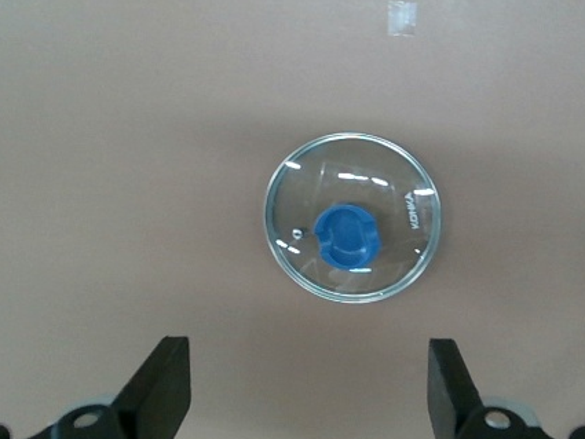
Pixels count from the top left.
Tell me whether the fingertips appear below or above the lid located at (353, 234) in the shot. Below.
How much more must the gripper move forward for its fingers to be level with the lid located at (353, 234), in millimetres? 300 mm.
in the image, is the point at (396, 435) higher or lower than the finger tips Lower.
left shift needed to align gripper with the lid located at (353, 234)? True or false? False.
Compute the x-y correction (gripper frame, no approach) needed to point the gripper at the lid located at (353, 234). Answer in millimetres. 19 mm right / 32 mm down.
